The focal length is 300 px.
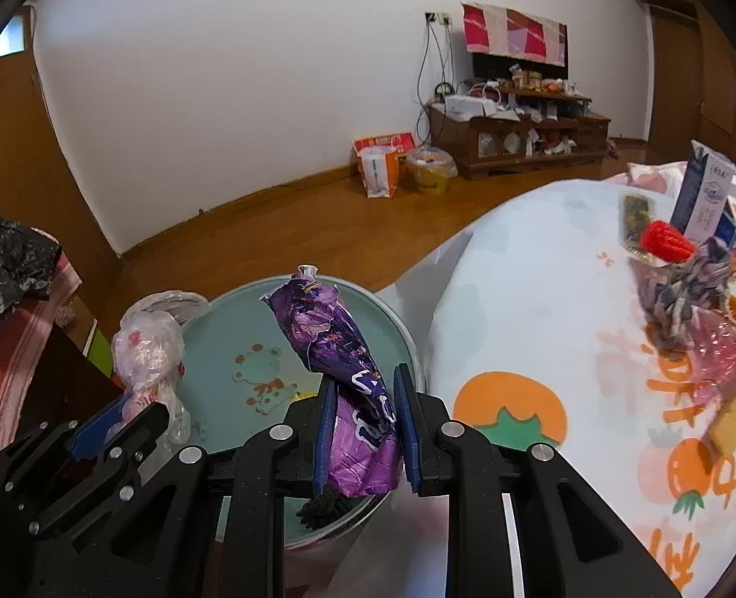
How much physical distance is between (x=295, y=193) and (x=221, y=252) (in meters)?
0.63

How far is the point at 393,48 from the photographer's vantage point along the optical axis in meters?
1.34

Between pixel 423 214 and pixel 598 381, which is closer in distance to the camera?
pixel 598 381

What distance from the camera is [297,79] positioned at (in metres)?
1.36

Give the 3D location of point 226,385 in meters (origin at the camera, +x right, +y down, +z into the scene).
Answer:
(-0.150, 0.093, 0.287)

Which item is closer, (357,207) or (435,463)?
(435,463)

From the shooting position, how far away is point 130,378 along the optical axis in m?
0.14

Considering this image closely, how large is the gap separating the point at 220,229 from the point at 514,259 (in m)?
1.82

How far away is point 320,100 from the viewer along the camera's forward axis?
4.890ft

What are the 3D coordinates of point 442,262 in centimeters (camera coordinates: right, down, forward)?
(9.3, -4.6, 37.0)

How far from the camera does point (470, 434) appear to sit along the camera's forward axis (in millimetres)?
71

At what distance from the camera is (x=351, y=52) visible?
51.96 inches

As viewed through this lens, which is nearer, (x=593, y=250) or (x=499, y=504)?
(x=499, y=504)

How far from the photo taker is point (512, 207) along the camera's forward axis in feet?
0.89

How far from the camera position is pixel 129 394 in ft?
0.43

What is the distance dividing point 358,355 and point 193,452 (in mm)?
74

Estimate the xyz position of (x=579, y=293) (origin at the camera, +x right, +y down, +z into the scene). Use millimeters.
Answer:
(158, -4, 184)

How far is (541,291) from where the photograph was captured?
190mm

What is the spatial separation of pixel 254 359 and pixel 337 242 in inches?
43.70

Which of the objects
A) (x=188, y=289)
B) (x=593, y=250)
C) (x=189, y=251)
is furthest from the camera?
(x=189, y=251)

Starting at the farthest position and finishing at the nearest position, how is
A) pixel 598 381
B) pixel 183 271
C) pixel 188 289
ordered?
pixel 183 271
pixel 188 289
pixel 598 381

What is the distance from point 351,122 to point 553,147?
1.38m

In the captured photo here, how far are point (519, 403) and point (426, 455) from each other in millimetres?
97
